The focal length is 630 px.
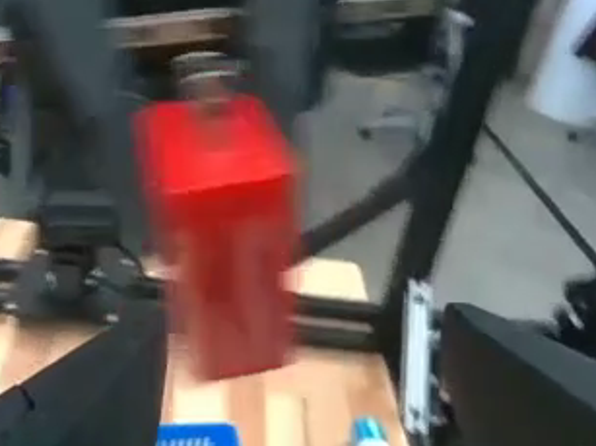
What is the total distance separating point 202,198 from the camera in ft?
0.41

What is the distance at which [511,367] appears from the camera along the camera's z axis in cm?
8.5

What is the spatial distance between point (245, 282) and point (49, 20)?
0.288 feet

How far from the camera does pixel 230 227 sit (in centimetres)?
13.1

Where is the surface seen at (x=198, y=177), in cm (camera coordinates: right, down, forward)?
(-2.0, -0.9, 12.7)

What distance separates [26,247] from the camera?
77.6 centimetres

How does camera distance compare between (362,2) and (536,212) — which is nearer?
(362,2)

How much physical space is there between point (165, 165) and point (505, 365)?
7.7 centimetres

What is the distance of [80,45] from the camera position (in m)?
0.16

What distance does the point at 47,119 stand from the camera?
0.603 feet

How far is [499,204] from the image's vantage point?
3.33 meters

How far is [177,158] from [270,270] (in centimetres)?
3.2

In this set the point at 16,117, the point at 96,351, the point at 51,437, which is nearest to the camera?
the point at 51,437

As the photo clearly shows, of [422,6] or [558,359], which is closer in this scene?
[558,359]

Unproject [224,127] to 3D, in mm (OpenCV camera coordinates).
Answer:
(-17, -22, 142)

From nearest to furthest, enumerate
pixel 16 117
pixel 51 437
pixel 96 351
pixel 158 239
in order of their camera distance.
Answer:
pixel 51 437 → pixel 96 351 → pixel 158 239 → pixel 16 117

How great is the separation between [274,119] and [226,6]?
5.7 cm

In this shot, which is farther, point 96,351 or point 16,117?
point 16,117

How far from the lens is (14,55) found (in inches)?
6.64

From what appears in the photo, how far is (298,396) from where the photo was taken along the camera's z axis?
2.153 feet

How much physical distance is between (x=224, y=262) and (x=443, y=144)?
0.51 metres

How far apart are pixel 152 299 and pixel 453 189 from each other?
35.0 centimetres

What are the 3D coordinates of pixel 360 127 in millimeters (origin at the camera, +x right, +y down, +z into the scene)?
(381, -602, 3989)
